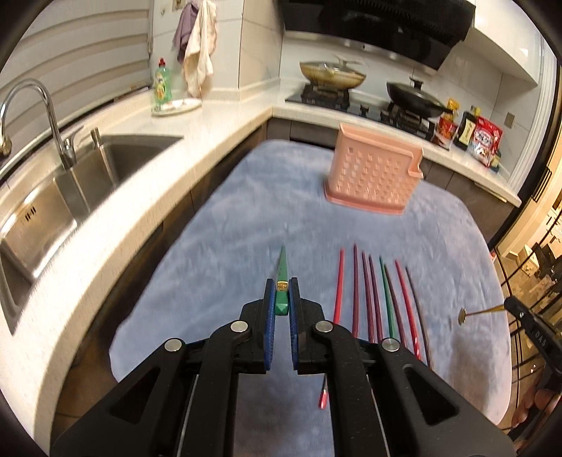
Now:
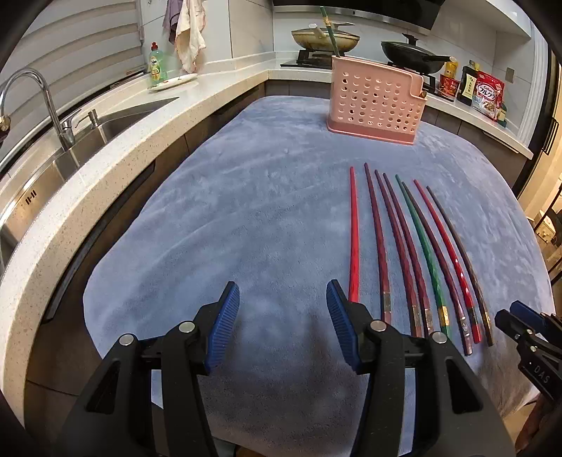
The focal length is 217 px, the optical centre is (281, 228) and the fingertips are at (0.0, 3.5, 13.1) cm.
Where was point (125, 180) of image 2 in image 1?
[138, 243]
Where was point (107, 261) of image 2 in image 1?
[130, 326]
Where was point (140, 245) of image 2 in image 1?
[159, 314]
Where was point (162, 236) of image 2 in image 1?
[179, 309]
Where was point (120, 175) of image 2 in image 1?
[133, 241]
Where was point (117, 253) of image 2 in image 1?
[139, 319]
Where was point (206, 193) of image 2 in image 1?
[215, 269]
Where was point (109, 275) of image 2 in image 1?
[134, 338]
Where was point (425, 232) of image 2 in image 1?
[394, 315]
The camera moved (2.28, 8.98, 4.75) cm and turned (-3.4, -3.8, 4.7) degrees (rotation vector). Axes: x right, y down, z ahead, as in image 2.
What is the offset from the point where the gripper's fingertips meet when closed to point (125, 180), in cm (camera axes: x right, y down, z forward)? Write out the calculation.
Same point in image 1: (138, 243)
Lens distortion: too large to triangulate
Depth ≈ 23.9 cm
Right of the camera ≈ -21.7 cm
Down from the camera ≈ -6.7 cm
From the fingertips = (right, down, depth) − fingertips = (-21.7, -6.7, 23.9) − (0.0, 3.5, 13.1) = (-21.7, -10.2, 10.8) cm
Between the fingers? no
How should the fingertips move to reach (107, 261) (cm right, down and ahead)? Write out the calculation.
Same point in image 1: (130, 326)
Lens distortion: too large to triangulate
Depth ≈ 17.6 cm
Right of the camera ≈ -18.9 cm
Down from the camera ≈ 3.6 cm
From the fingertips = (right, down, depth) − fingertips = (-18.9, 3.6, 17.6) − (0.0, 3.5, 13.1) = (-18.9, 0.1, 4.5) cm
Between the fingers? no
